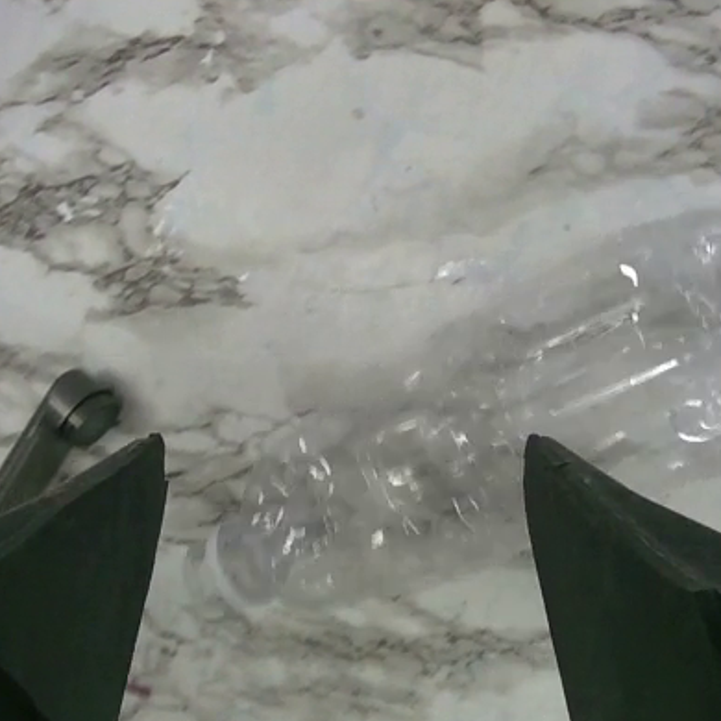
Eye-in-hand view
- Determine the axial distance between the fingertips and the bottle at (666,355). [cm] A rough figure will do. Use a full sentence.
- Along where the gripper points, the separation between its tips and the bottle at (666,355) is 8 centimetres.
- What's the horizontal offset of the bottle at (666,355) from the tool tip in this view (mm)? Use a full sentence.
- For the fingers to line up with the bottle at (666,355), the hand should shift 105 millimetres to the right.
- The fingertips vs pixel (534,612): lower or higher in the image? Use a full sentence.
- The fingertips are higher in the image.
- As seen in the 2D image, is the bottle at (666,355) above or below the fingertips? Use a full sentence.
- The bottle at (666,355) appears above the fingertips in the 2D image.
